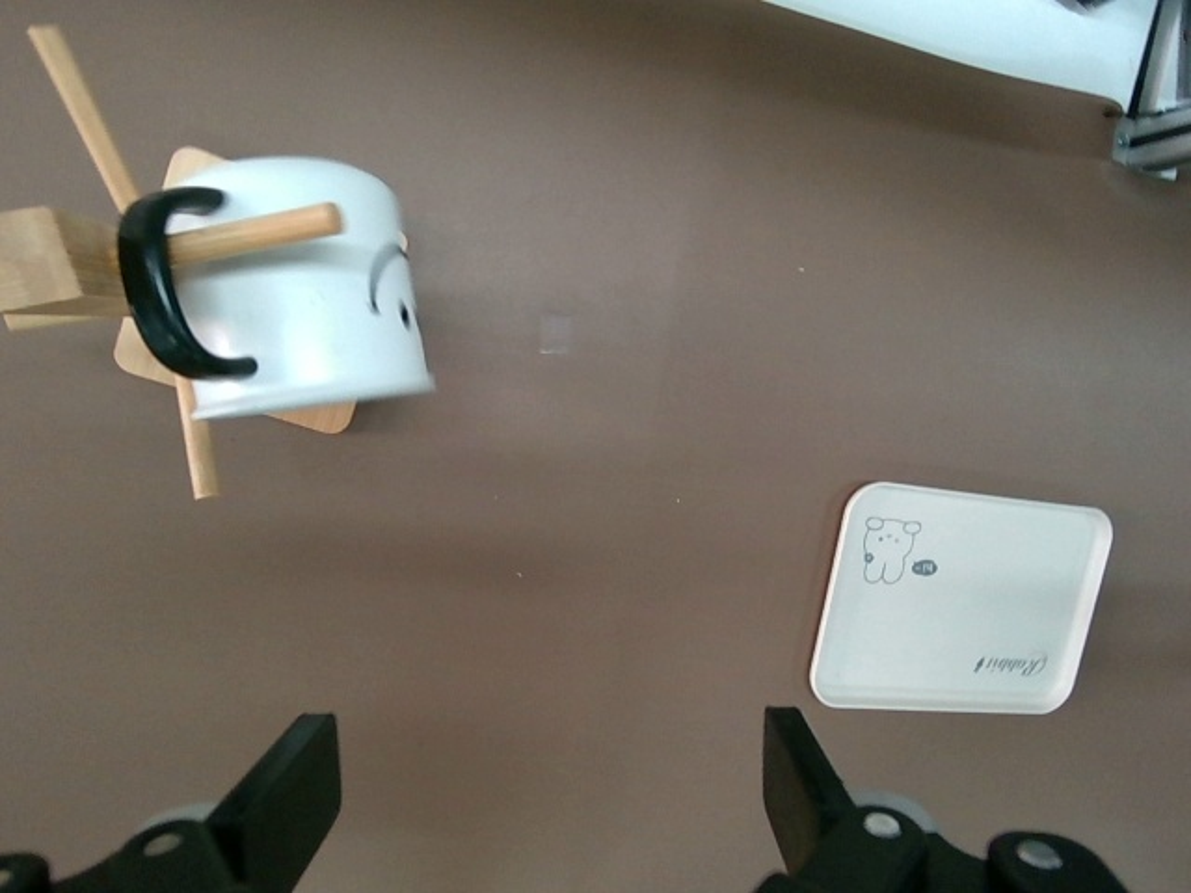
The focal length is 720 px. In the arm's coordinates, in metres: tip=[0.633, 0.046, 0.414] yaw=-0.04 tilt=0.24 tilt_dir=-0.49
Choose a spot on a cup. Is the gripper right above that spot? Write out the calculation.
Cup: pixel (307, 324)
Spot straight below the gripper: (475, 437)
Error right in the image ≈ -0.067 m
Error up in the image ≈ 0.090 m
Image right, in the arm's axes = (cos(yaw), sin(yaw)) = (cos(-0.04), sin(-0.04)) = (0.999, -0.040)
Image up, in the arm's axes = (-sin(yaw), cos(yaw)) = (0.040, 0.999)
Move = error right · image right + error up · image up = -0.067 · (0.999, -0.040) + 0.090 · (0.040, 0.999) = (-0.063, 0.093) m
Goal = tip + move = (0.633, 0.046) + (-0.063, 0.093) = (0.570, 0.139) m
Length of the move = √((-0.063)² + 0.093²) = 0.112 m
Lined up (within 0.02 m)? 0.112 ≥ 0.02, so no
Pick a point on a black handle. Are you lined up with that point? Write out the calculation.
Black handle: pixel (172, 343)
Spot straight below the gripper: (475, 437)
Error right in the image ≈ -0.103 m
Error up in the image ≈ 0.086 m
Image right, in the arm's axes = (cos(yaw), sin(yaw)) = (cos(-0.04), sin(-0.04)) = (0.999, -0.040)
Image up, in the arm's axes = (-sin(yaw), cos(yaw)) = (0.040, 0.999)
Move = error right · image right + error up · image up = -0.103 · (0.999, -0.040) + 0.086 · (0.040, 0.999) = (-0.099, 0.090) m
Goal = tip + move = (0.633, 0.046) + (-0.099, 0.090) = (0.534, 0.136) m
Length of the move = √((-0.099)² + 0.090²) = 0.134 m
Lined up (within 0.02 m)? 0.134 ≥ 0.02, so no
